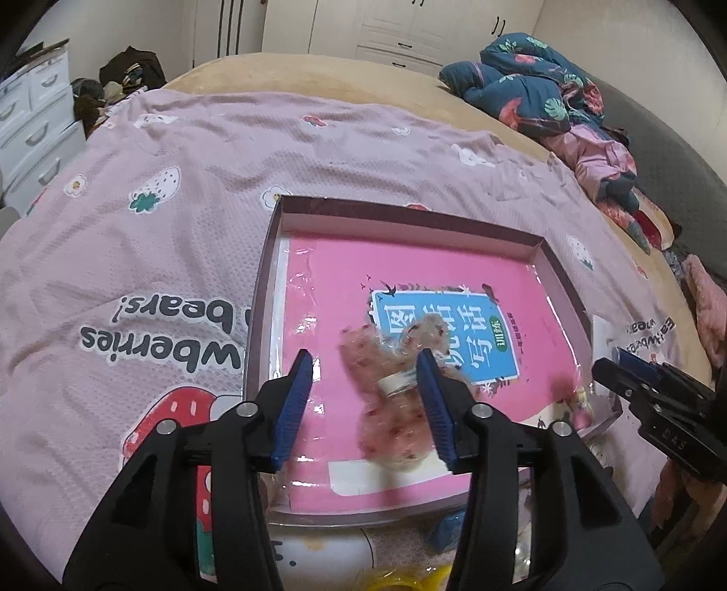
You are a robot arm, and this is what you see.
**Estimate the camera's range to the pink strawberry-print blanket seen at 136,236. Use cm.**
Around 18.8 centimetres

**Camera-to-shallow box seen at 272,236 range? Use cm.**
Around 19.7 centimetres

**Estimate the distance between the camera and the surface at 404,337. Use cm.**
Around 19.2 centimetres

